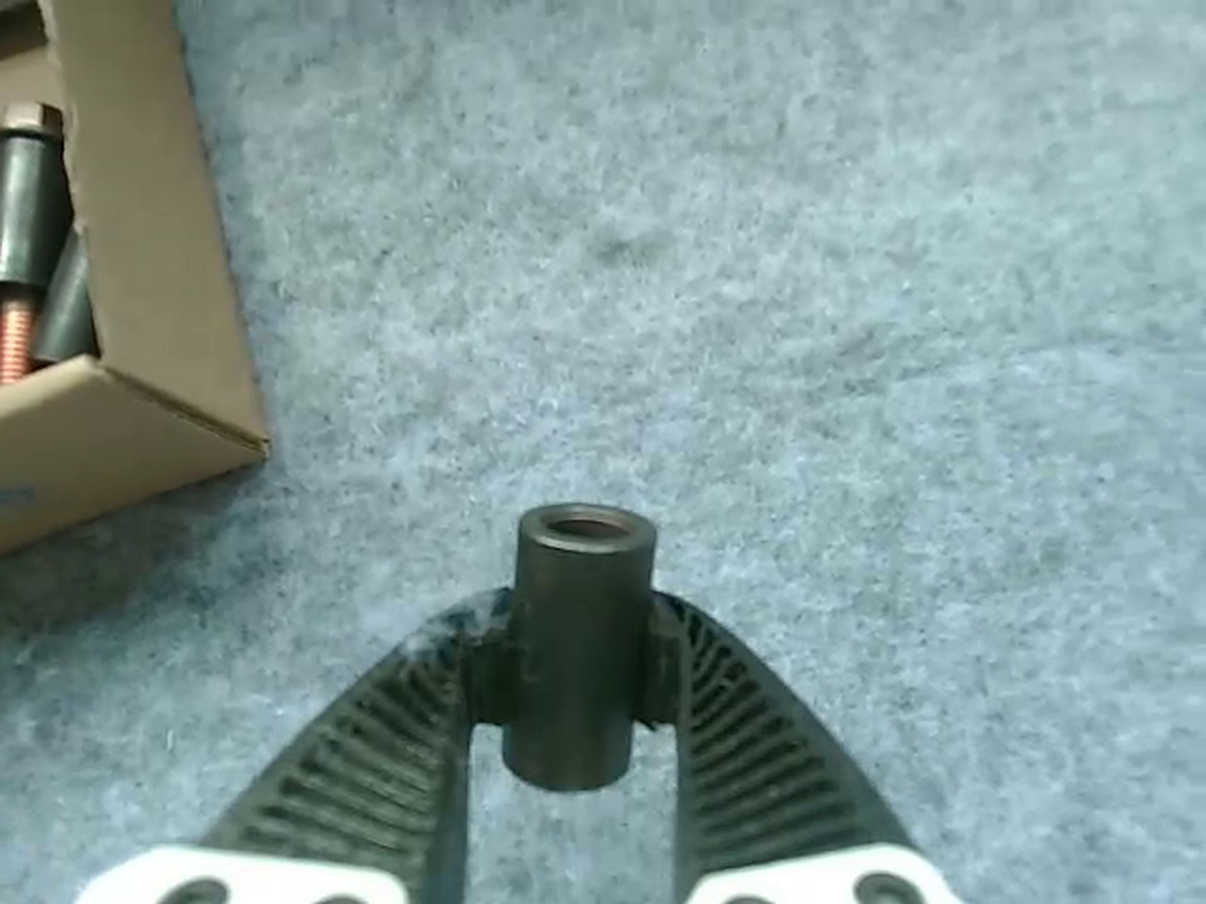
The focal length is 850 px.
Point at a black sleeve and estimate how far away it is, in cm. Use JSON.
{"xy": [583, 556], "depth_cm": 10.9}
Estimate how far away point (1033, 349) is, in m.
0.166
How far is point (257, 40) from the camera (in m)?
0.207
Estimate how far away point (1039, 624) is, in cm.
15.4
